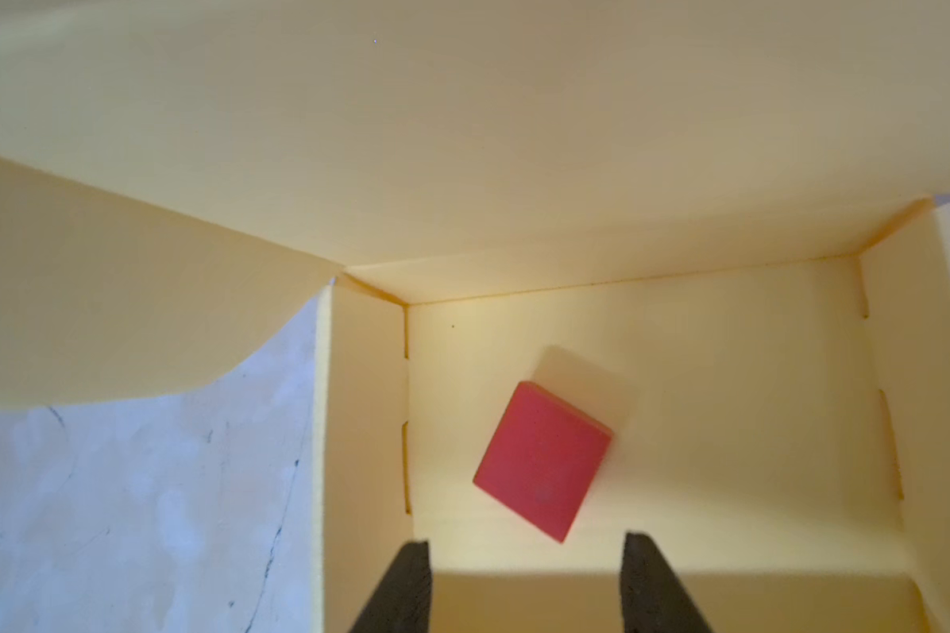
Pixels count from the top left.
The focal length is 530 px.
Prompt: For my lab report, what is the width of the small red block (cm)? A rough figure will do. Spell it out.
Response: three centimetres

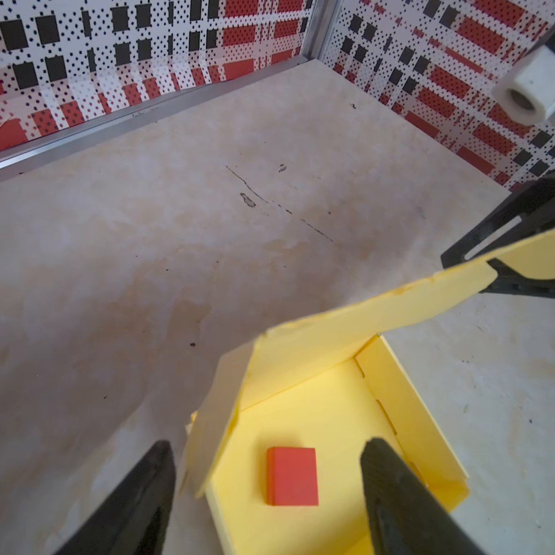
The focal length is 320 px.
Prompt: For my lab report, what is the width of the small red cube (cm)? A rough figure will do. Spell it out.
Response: three centimetres

